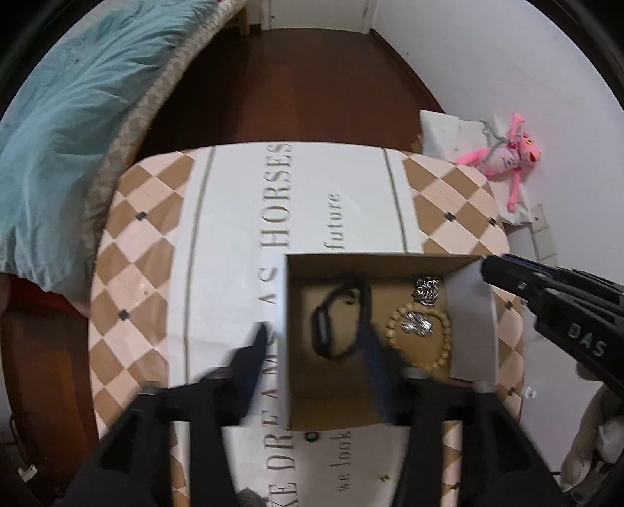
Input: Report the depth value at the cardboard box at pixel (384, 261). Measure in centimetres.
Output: 17.9
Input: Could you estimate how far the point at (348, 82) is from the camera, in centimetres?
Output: 100.7
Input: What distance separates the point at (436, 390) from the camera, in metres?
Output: 0.067
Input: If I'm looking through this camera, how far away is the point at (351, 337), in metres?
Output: 0.216
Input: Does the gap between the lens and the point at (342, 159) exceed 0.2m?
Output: Yes
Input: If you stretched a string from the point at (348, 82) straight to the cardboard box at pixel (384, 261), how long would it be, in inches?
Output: 50.7
